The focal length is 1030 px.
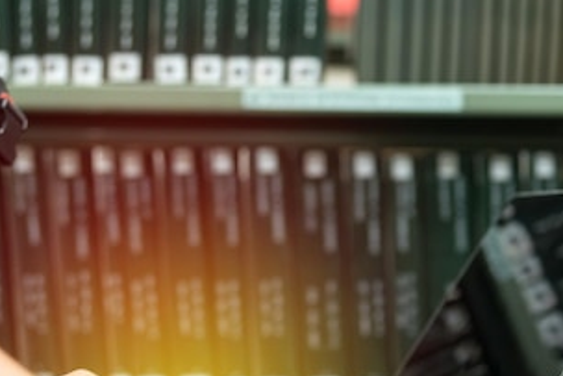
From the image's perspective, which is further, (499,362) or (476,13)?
(476,13)

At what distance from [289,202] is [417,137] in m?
0.30

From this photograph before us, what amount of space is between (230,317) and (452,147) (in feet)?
1.55

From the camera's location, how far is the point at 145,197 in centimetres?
142

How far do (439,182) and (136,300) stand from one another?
44 centimetres

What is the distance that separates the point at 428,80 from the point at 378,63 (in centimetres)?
7

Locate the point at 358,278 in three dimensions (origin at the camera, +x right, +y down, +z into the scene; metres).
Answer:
(0.10, 0.12, 1.40)

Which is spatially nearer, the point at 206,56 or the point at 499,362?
the point at 499,362

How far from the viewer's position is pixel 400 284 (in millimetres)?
1398

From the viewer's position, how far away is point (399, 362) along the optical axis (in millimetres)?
1380

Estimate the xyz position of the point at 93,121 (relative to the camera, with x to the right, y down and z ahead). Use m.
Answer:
(-0.29, -0.10, 1.62)

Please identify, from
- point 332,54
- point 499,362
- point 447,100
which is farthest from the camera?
point 332,54

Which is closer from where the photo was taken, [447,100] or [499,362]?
[499,362]

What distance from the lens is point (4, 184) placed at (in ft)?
4.68

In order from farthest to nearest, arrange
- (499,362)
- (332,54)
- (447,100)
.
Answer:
1. (332,54)
2. (447,100)
3. (499,362)

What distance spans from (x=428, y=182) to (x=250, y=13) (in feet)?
1.10

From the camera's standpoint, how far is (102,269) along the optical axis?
141cm

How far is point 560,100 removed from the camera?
1.34m

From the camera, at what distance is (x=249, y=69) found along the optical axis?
1.41 metres

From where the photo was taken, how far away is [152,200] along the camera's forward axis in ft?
4.66

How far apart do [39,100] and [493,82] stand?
63 cm

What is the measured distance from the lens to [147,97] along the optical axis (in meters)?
1.34

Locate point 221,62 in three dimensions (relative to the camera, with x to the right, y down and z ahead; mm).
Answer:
(-81, -170, 1416)
